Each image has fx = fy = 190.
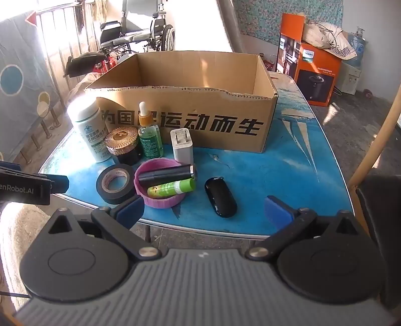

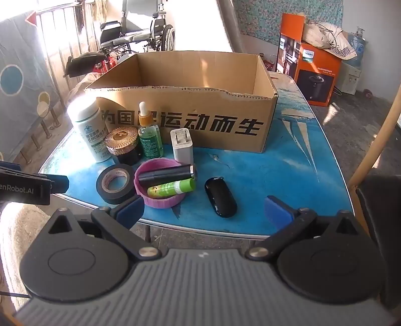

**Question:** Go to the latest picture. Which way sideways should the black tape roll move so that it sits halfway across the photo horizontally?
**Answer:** Right.

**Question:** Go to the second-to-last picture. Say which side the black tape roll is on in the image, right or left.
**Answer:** Left.

